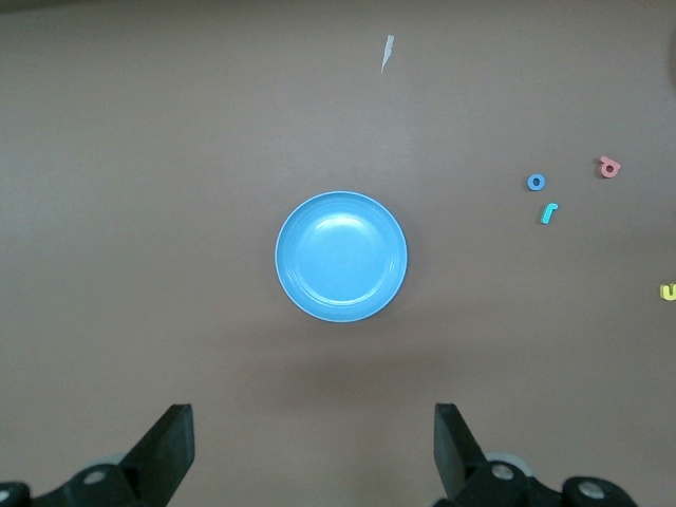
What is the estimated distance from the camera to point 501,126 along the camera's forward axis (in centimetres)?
60.8

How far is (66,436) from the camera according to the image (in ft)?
2.23

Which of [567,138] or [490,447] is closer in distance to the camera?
[567,138]

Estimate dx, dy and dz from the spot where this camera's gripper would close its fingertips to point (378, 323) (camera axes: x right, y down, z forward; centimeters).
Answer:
(6.9, 4.1, 47.9)

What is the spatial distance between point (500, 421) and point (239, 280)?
47.3 centimetres

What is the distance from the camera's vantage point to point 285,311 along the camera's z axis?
0.65 m

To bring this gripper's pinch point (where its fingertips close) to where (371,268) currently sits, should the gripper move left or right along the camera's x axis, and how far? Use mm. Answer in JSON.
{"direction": "right", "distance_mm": 56}

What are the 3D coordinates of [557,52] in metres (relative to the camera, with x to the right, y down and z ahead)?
(0.317, -0.302, 0.595)

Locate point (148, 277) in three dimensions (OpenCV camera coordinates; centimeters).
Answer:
(-30.7, 3.1, 64.9)

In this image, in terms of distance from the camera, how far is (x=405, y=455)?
0.66 meters

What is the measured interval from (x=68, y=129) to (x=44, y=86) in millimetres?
73

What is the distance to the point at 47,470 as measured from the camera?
687 mm

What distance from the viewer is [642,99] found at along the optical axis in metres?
0.60

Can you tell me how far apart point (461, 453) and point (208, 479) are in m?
0.69

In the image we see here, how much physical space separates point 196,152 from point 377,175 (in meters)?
0.28

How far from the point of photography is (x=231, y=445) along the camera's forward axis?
67.2cm

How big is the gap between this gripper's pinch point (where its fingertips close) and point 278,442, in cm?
56.6

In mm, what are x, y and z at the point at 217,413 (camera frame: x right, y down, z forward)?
(-203, 255, 667)

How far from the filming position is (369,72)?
607 millimetres

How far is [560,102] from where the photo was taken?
0.60 m

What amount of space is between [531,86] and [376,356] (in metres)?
0.47

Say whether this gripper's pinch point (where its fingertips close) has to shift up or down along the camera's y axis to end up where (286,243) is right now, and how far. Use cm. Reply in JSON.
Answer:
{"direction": "up", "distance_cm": 8.4}

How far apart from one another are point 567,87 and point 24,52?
2.694 feet
